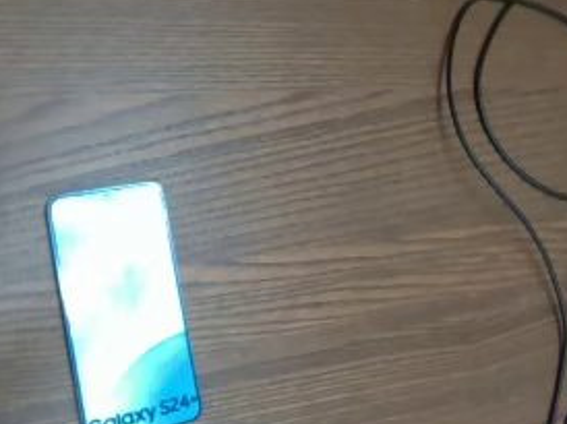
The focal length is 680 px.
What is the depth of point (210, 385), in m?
0.449
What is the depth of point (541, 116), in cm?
60.9
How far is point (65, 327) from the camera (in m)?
0.419
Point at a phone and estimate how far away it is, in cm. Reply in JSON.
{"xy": [116, 265], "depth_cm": 43.1}
